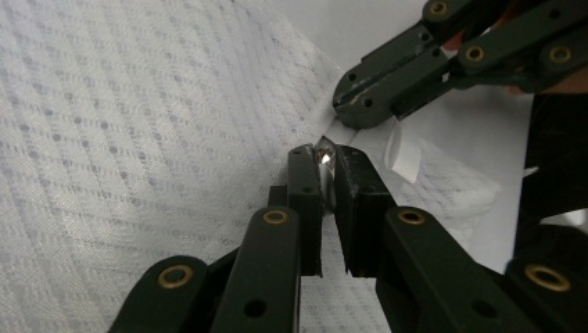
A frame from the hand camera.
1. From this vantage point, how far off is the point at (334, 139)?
Approximately 12.0 centimetres.
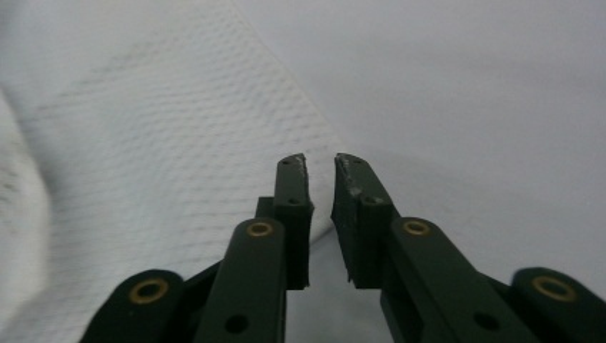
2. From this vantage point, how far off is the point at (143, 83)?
Approximately 17.3 centimetres.
